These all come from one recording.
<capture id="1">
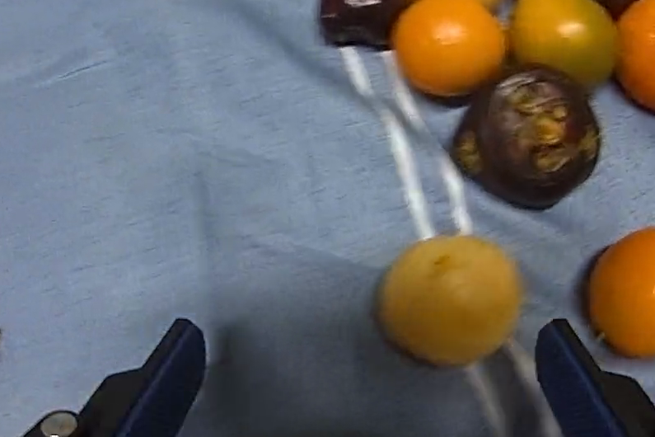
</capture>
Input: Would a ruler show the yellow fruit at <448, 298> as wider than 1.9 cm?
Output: yep
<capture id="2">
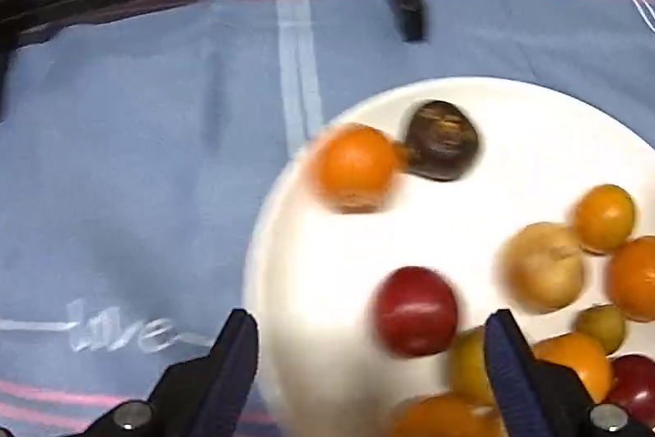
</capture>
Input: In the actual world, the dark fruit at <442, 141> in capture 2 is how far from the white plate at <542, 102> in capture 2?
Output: about 7.5 cm
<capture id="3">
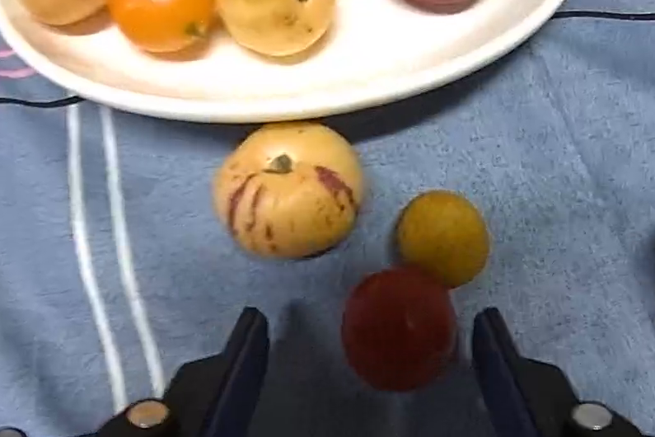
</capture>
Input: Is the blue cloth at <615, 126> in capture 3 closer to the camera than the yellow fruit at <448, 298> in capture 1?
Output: nope
